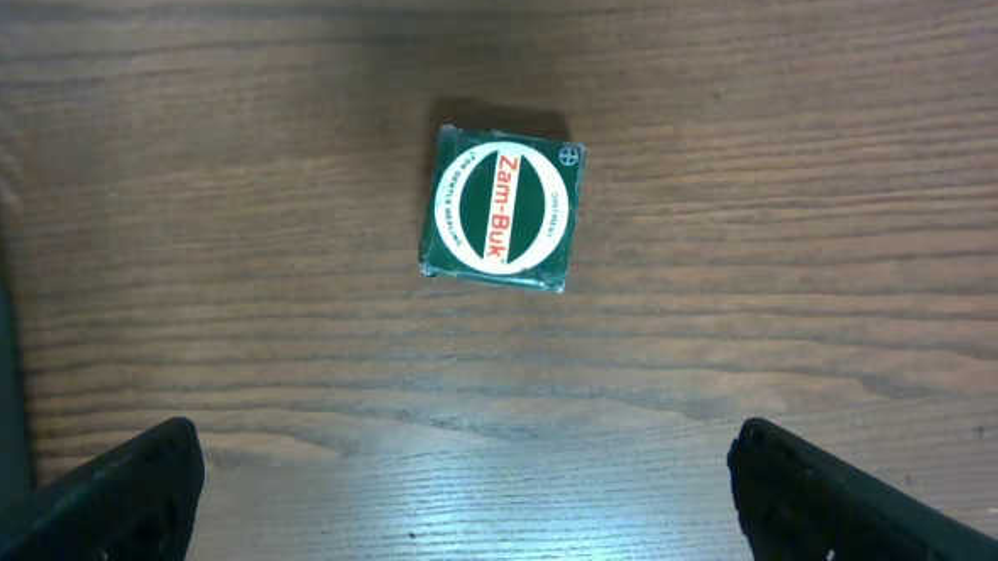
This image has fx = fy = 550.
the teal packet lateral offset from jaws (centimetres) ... right by 1.7
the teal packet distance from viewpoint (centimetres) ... 23.0
